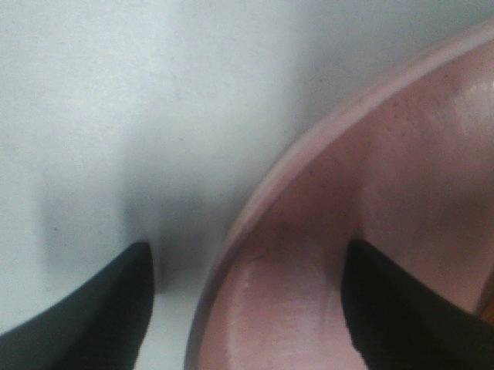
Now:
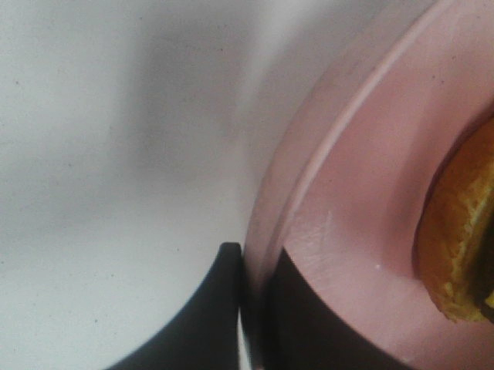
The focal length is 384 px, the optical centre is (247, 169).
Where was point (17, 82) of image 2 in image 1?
[56, 239]
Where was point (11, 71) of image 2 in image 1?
[49, 228]
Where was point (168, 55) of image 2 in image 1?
[221, 184]
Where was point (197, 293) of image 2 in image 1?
on the gripper
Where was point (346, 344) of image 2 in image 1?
on the gripper
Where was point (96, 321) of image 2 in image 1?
out of view
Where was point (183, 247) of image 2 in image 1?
out of view
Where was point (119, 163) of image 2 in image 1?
[175, 308]
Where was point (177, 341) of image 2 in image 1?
on the gripper
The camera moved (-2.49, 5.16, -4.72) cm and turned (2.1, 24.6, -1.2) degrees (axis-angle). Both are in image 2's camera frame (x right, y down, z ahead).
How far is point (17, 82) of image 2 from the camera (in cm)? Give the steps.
Match in image 1: (56, 239)
Lens distortion: small
Corrected for the turn = (56, 239) rotated by (-2.1, -24.6, 1.2) degrees = (-235, 279)
Parallax in x = -235 - 17 = -252 px
Pixels from centre = -235 - 247 = -482 px
Depth = (focal length * move right - pixels from centre * move ahead) / parallax = (384 * (-2.49) - (-482) * (-4.72)) / (-252) = (-956.16 - 2275.04) / (-252) = -3231.2 / (-252) = 12.8 cm
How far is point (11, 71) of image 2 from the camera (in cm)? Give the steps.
Match in image 1: (49, 228)
Lens distortion: small
Corrected for the turn = (49, 228) rotated by (-2.1, -24.6, 1.2) degrees = (-248, 264)
Parallax in x = -248 - 11 = -259 px
Pixels from centre = -248 - 247 = -495 px
Depth = (focal length * move right - pixels from centre * move ahead) / parallax = (384 * (-2.49) - (-495) * (-4.72)) / (-259) = (-956.16 - 2336.4) / (-259) = -3292.56 / (-259) = 12.7 cm
